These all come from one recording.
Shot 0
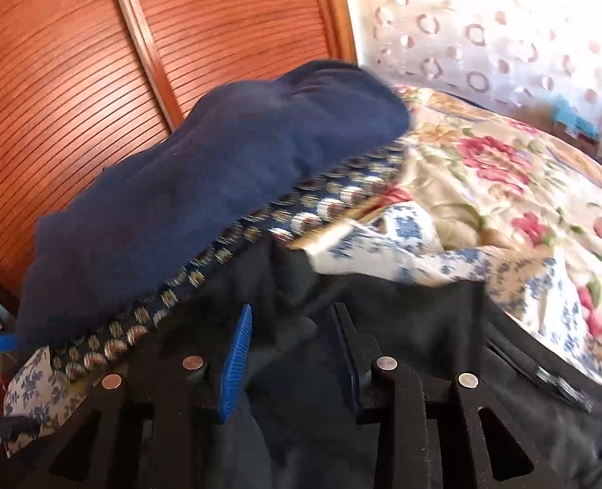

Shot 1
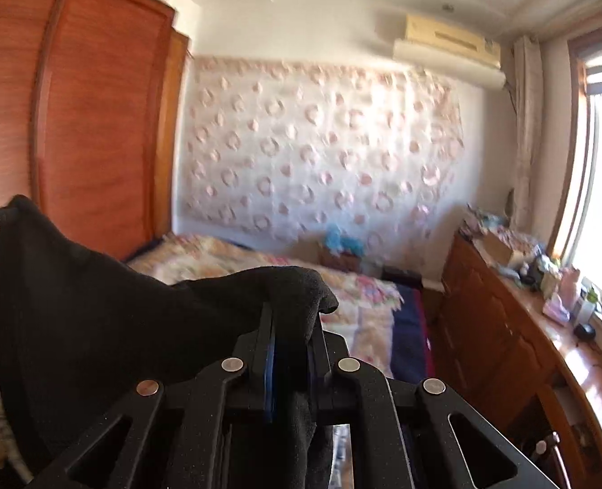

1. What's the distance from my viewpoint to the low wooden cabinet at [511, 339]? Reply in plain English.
About 1.036 m from the camera.
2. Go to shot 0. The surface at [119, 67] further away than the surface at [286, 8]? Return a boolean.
False
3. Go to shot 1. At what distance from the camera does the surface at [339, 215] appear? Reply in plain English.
It's roughly 2.185 m from the lens.
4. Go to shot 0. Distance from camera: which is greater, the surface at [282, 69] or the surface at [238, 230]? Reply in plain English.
The surface at [282, 69] is further.
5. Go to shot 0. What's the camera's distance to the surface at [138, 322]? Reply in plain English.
Roughly 0.170 m from the viewpoint.
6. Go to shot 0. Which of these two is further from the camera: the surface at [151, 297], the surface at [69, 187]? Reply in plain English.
The surface at [69, 187], by depth.
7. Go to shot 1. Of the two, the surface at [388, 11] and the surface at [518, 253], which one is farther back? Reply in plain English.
The surface at [388, 11] is more distant.
